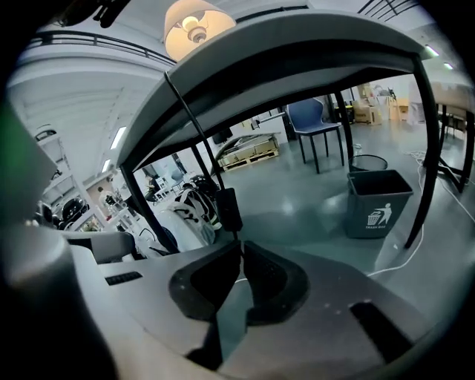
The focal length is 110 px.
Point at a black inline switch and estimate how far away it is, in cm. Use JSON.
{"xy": [226, 203], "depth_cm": 14.1}
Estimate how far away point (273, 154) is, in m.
2.005
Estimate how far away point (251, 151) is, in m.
2.107
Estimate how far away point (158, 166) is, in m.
3.994
